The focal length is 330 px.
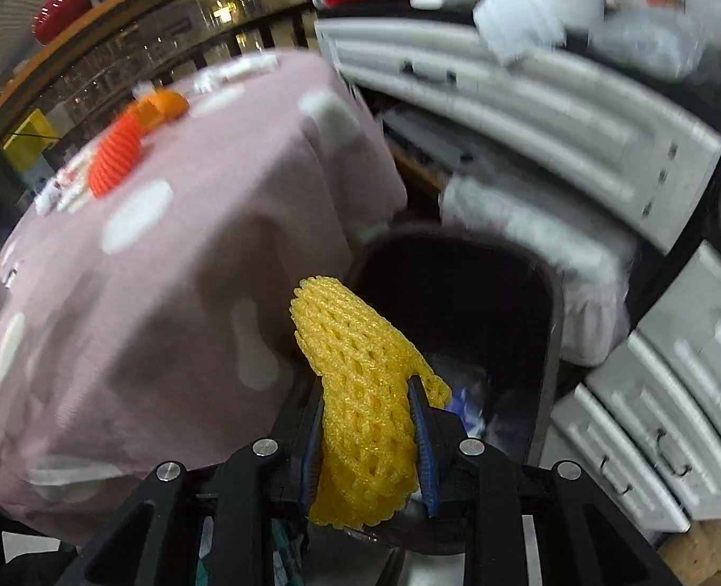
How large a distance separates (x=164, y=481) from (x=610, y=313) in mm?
469

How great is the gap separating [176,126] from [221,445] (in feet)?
1.040

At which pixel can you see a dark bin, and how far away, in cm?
(543, 334), 26.9 cm

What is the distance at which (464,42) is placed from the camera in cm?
30.8

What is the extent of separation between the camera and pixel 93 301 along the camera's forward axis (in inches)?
5.59

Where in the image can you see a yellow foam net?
(362, 387)

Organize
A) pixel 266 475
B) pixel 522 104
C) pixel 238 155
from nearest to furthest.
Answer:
pixel 266 475 < pixel 238 155 < pixel 522 104

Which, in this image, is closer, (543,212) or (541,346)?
(541,346)

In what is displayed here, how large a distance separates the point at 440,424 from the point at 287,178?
0.506 feet

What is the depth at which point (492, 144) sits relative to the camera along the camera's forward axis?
58.0cm

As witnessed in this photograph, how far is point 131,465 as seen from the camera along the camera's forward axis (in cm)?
12.8

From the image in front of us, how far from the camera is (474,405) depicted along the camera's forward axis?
45.8 cm

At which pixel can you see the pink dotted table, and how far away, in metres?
(167, 293), 0.131 metres

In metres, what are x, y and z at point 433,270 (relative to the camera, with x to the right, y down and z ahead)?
(0.086, -0.027, 0.378)

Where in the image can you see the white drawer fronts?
(687,387)

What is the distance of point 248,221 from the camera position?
159mm

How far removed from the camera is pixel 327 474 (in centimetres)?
8.0

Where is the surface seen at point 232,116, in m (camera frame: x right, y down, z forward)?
(-0.112, -0.155, 0.241)

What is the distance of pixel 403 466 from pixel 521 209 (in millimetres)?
453

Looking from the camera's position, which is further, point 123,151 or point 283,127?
point 123,151

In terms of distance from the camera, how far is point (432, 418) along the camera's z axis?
0.284 feet
